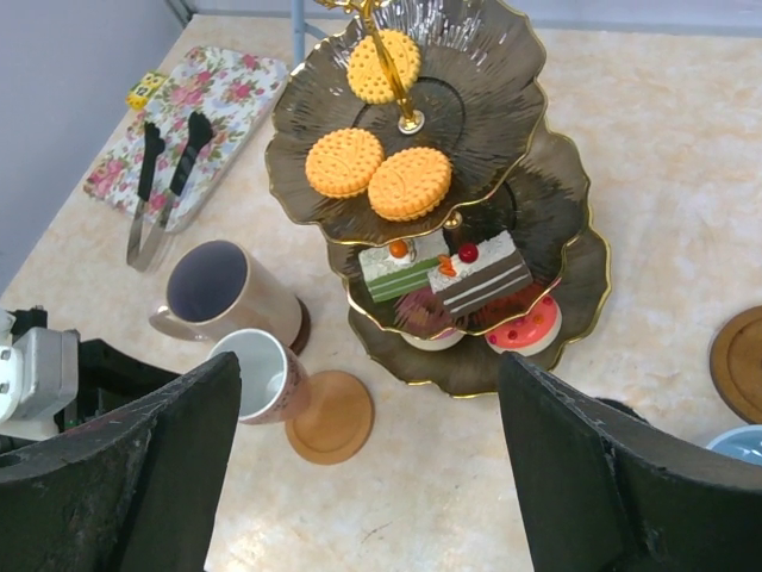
> The round brown coaster at (331, 428): nearer than 50 cm to the end effector's fingertips? (yes/no)
Yes.
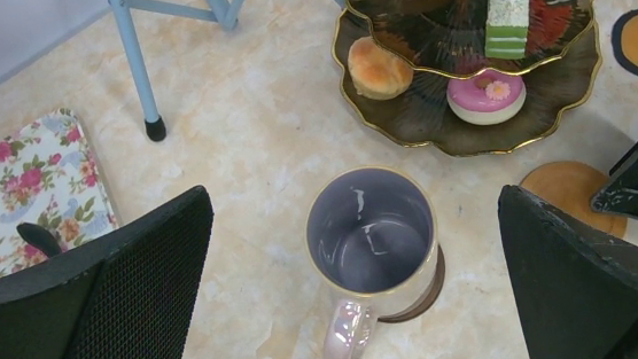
> The three-tier stand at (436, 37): nearer than 20 cm to the end effector's fingertips? (yes/no)
No.
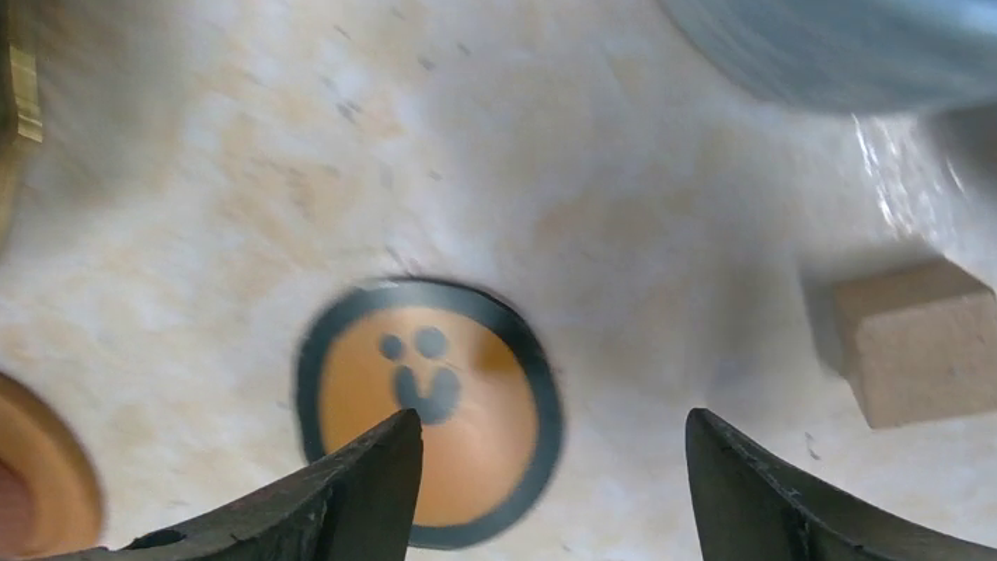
> The smiley-face coaster at (418, 345): nearer than 3 cm to the end effector's fingertips? (yes/no)
No.
